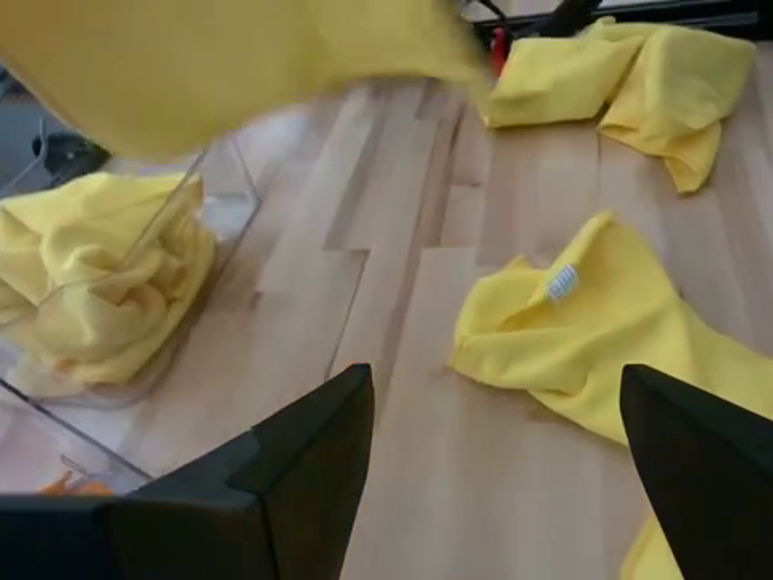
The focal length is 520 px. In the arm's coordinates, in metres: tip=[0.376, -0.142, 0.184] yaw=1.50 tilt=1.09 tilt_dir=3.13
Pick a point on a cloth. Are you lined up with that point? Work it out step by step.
Cloth: pixel (561, 323)
Spot straight below the gripper: below the picture
Gap right in the picture: about 0.035 m
Gap up in the picture: about 0.136 m
Picture right, in the arm's axes = (cos(yaw), sin(yaw)) = (cos(1.50), sin(1.50)) = (0.071, 0.997)
Picture up, in the arm's axes = (-sin(yaw), cos(yaw)) = (-0.997, 0.071)
Move = gap right * picture right + gap up * picture up = 0.035 * (0.071, 0.997) + 0.136 * (-0.997, 0.071) = (-0.133, 0.045) m
Target = tip + move = (0.376, -0.142) + (-0.133, 0.045) = (0.243, -0.097) m
Length of the move = sqrt((-0.133)^2 + 0.045^2) = 0.140 m
Lined up (within 0.02 m)? 0.140 >= 0.02, so no
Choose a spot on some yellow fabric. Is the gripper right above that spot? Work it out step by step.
Yellow fabric: pixel (90, 327)
Spot straight below the gripper: below the picture
Gap right in the picture: about -0.262 m
Gap up in the picture: about 0.149 m
Picture right, in the arm's axes = (cos(yaw), sin(yaw)) = (cos(1.50), sin(1.50)) = (0.071, 0.997)
Picture up, in the arm's axes = (-sin(yaw), cos(yaw)) = (-0.997, 0.071)
Move = gap right * picture right + gap up * picture up = -0.262 * (0.071, 0.997) + 0.149 * (-0.997, 0.071) = (-0.167, -0.251) m
Target = tip + move = (0.376, -0.142) + (-0.167, -0.251) = (0.209, -0.393) m
Length of the move = sqrt((-0.167)^2 + (-0.251)^2) = 0.301 m
Lined up (within 0.02 m)? 0.301 >= 0.02, so no
